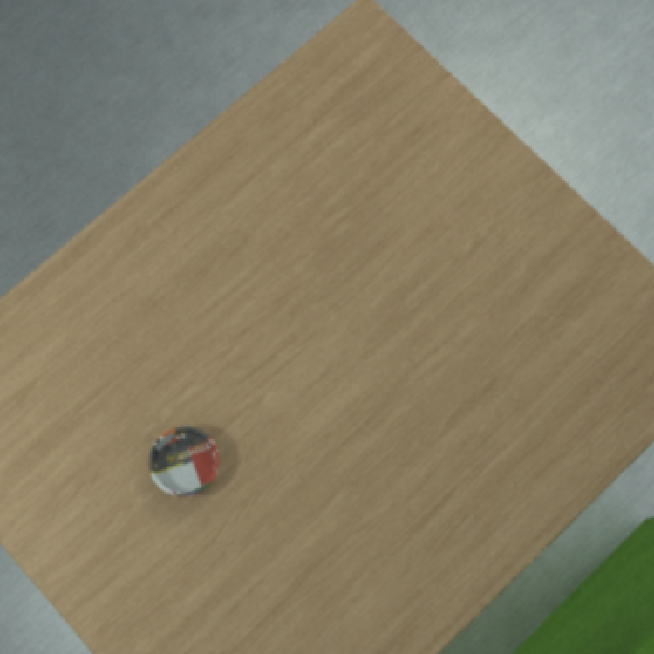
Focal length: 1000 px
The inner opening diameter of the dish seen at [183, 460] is 6.8 centimetres.
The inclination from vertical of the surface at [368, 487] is 90 degrees.
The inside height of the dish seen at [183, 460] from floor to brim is 1.3 centimetres.
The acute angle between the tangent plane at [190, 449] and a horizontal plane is 0 degrees.
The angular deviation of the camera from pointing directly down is 15 degrees.
